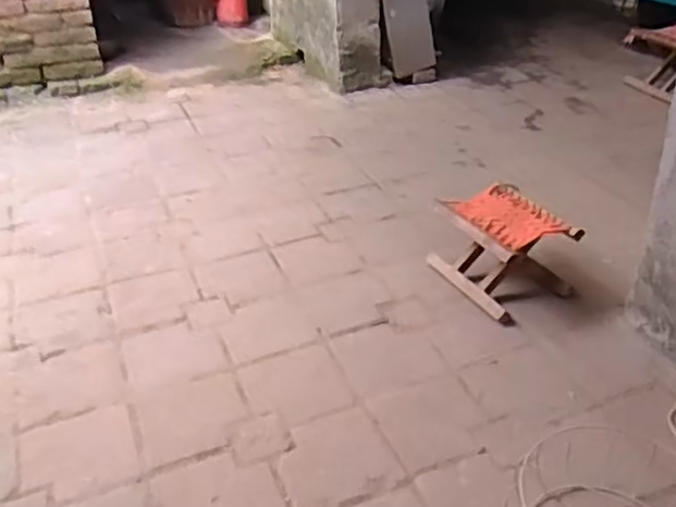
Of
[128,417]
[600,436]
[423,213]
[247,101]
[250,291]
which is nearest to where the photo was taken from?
[600,436]

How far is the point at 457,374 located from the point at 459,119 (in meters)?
1.387

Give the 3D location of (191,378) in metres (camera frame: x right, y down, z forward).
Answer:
(-0.294, 0.250, 1.384)

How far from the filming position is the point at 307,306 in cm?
158.2

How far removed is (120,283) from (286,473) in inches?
29.05

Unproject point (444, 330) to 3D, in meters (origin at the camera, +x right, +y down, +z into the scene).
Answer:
(0.233, 0.167, 1.472)

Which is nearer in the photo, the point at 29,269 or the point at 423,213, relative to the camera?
the point at 29,269

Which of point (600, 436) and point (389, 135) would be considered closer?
point (600, 436)

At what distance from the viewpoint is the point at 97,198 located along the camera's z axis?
2060 millimetres

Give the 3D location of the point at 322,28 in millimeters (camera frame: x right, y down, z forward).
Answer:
(-61, -913, 2767)

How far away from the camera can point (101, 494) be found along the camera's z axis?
1.156m

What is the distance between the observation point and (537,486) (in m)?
1.113

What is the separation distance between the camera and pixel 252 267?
1.728 metres

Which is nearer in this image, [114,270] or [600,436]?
[600,436]

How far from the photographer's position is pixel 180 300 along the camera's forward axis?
1.615m

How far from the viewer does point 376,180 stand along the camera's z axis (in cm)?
212.3

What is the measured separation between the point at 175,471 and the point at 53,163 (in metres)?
1.456

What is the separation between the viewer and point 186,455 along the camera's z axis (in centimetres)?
121.5

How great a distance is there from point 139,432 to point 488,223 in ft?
2.798

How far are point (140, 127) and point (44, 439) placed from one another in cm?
153.6

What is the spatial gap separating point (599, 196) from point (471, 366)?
36.04 inches

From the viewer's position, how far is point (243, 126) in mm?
2516

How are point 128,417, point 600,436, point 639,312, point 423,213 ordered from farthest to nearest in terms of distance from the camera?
1. point 423,213
2. point 639,312
3. point 128,417
4. point 600,436
